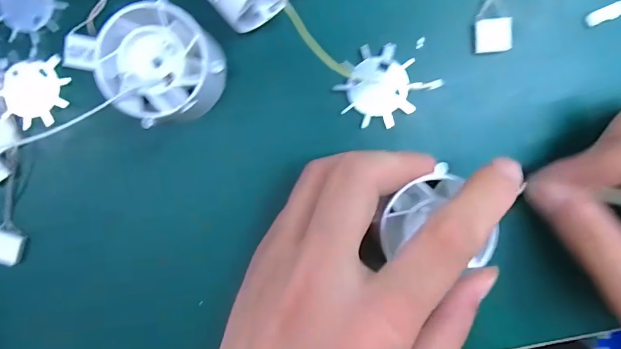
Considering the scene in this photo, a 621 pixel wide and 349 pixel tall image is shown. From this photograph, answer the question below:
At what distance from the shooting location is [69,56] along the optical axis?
192 millimetres

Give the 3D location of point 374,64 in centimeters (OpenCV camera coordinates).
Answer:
(3.2, -5.6, 19.5)

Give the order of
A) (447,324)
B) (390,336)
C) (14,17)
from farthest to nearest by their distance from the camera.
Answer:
(14,17) > (447,324) > (390,336)

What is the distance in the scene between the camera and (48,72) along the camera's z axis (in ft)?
0.638

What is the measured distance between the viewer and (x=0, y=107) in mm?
200

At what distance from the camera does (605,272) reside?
0.169 meters

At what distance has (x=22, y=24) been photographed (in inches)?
7.61

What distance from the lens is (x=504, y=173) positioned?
155 millimetres

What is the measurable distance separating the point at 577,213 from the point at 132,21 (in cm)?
21.3

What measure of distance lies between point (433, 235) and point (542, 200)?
0.080m

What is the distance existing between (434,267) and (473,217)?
2.3cm

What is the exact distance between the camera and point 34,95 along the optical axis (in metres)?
0.196

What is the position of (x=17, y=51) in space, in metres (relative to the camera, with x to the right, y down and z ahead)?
(-0.152, -0.064, 0.194)

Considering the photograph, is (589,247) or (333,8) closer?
(589,247)

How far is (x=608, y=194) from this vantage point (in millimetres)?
168

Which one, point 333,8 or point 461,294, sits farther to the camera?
point 333,8

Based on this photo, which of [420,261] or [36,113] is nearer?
[420,261]

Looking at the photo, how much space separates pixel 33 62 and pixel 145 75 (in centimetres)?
7.6

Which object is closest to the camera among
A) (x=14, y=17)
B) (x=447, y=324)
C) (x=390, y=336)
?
(x=390, y=336)

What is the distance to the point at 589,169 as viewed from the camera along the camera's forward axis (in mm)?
172

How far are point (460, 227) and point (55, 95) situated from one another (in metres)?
0.203

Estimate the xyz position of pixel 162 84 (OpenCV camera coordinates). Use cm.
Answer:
(-6.7, -4.1, 17.1)

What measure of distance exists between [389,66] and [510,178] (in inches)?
3.10
